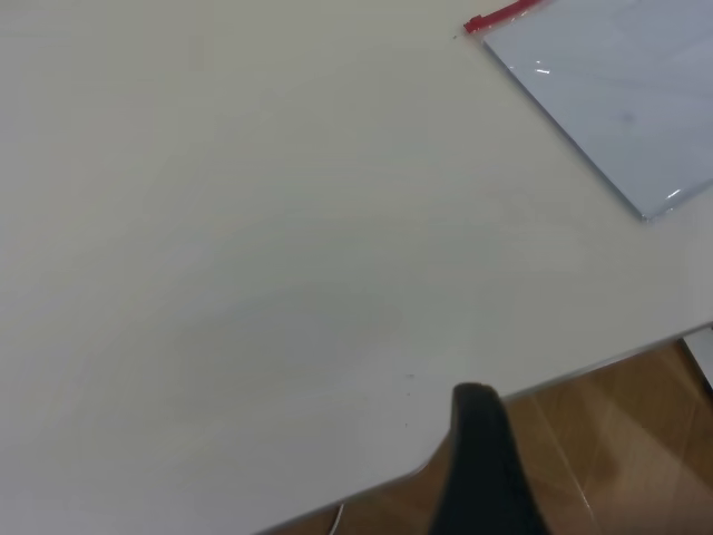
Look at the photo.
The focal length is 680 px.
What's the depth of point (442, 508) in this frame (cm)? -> 8.7 cm
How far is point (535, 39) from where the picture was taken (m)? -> 0.599 m
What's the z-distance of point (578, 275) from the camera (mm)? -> 505 mm
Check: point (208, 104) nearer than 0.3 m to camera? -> no
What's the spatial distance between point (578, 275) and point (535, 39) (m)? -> 0.227 m
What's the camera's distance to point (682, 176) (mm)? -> 541 mm
